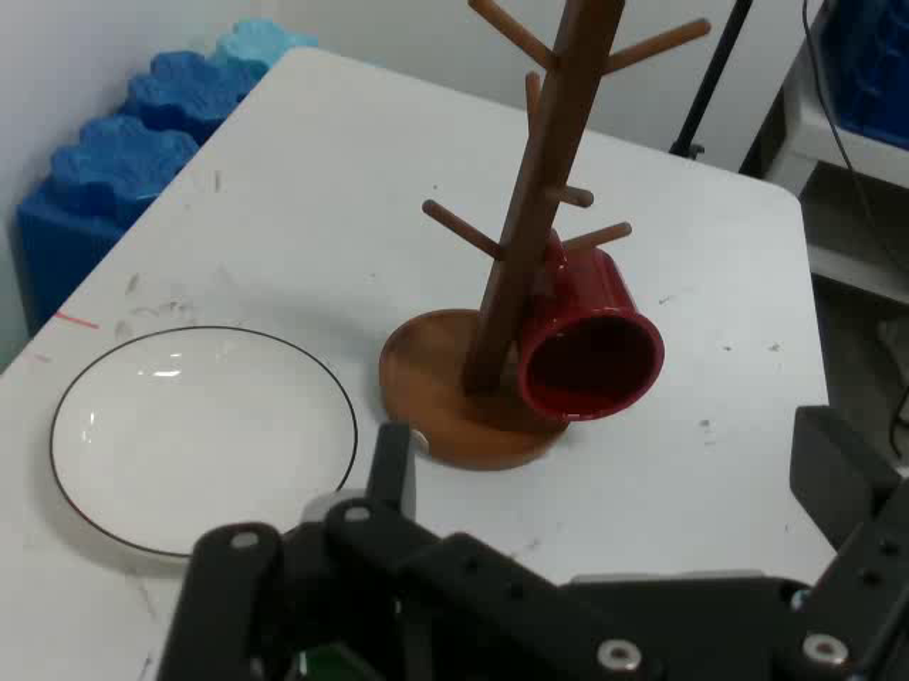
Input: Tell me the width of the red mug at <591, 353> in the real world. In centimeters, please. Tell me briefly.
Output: A gripper closing on the red mug at <591, 353> needs an opening of about 9.5 cm.
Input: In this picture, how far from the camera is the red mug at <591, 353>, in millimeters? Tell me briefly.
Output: Looking through the camera, the red mug at <591, 353> is about 632 mm away.
